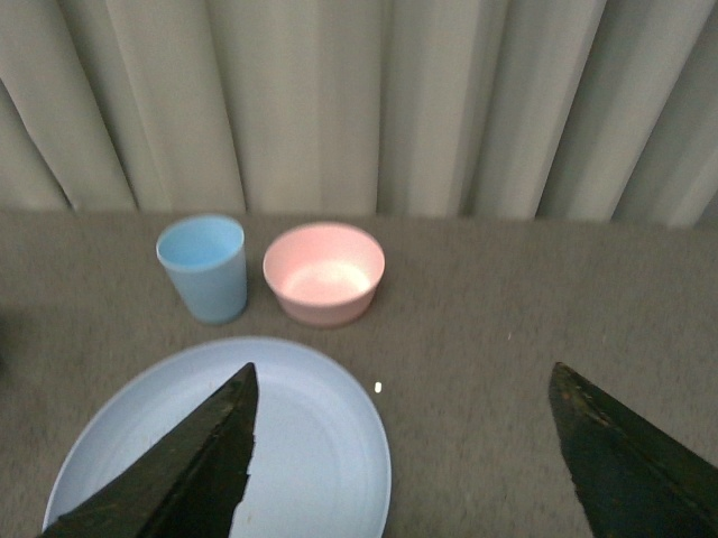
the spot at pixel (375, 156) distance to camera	0.544 m
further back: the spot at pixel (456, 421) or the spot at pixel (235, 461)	The spot at pixel (456, 421)
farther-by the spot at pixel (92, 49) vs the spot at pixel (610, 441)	0.386 m
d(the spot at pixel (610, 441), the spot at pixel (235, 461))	0.069 m
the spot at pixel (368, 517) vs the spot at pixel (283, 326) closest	The spot at pixel (368, 517)
